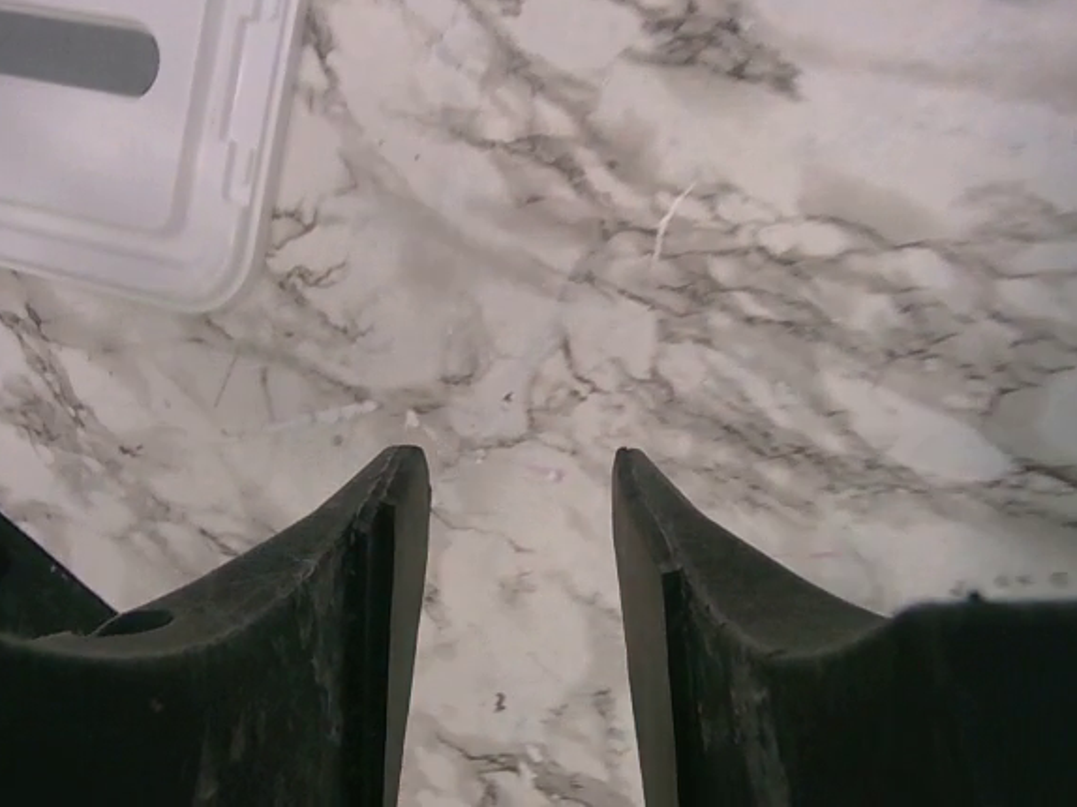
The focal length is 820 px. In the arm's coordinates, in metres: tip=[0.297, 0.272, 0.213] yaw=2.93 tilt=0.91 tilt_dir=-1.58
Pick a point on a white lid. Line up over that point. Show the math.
White lid: pixel (96, 177)
Spot straight below the gripper: (652, 412)
Gap right in the picture ≈ -0.261 m
Gap up in the picture ≈ 0.111 m
Picture right, in the arm's axes = (cos(yaw), sin(yaw)) = (cos(2.93), sin(2.93)) = (-0.978, 0.210)
Picture up, in the arm's axes = (-sin(yaw), cos(yaw)) = (-0.210, -0.978)
Move = gap right × picture right + gap up × picture up = -0.261 × (-0.978, 0.210) + 0.111 × (-0.210, -0.978) = (0.232, -0.163) m
New position = tip + move = (0.297, 0.272) + (0.232, -0.163) = (0.529, 0.109) m
Distance to move = √(0.232² + (-0.163)²) = 0.284 m
Lined up before moving (within 0.02 m)? 0.284 ≥ 0.02, so no
